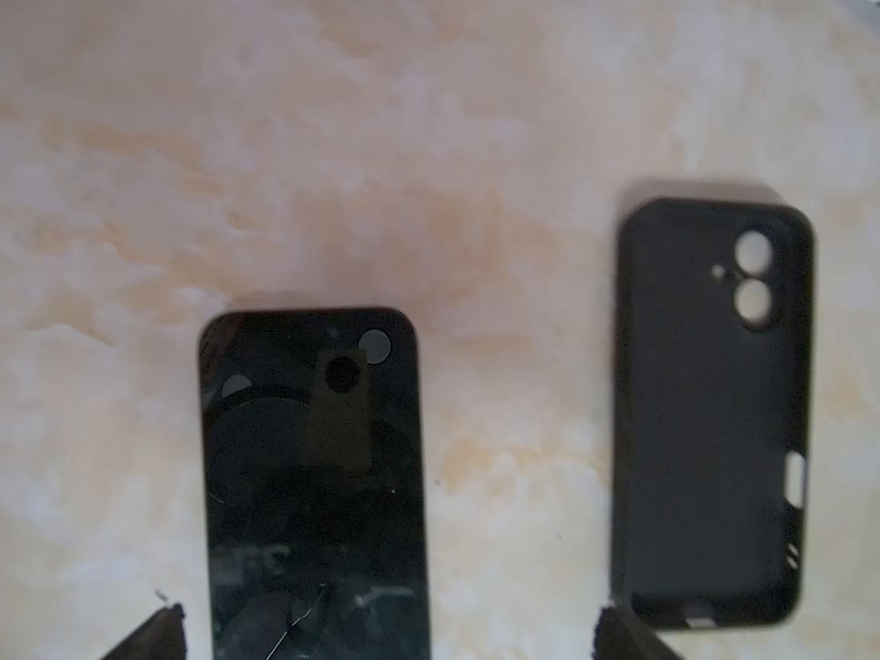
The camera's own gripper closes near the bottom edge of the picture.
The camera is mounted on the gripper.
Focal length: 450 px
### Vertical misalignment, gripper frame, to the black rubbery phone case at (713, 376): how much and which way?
Up by 1.1 centimeters.

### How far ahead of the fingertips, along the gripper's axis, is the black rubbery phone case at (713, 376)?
Roughly 9.4 centimeters.

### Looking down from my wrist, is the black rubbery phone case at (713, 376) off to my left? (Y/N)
N.

